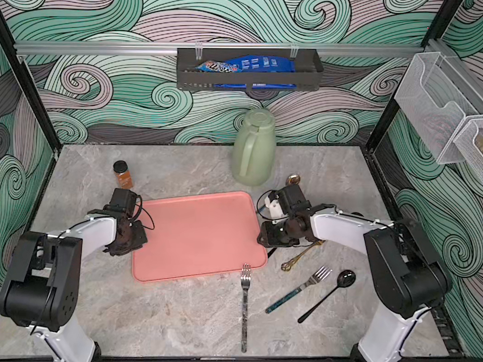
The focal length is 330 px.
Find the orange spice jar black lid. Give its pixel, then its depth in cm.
(120, 166), 104.0 cm
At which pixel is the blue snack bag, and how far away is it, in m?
(246, 63), 0.943 m
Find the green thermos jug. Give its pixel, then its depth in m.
(254, 145), 0.949 m
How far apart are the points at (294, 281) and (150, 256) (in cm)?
40.4
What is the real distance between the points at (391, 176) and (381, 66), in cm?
38.6
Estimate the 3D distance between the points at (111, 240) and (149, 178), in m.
0.46
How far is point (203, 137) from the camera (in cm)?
126.0
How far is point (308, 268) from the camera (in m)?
0.93
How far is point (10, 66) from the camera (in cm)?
98.8
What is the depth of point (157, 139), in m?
1.26
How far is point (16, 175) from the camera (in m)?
1.02
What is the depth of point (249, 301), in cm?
87.3
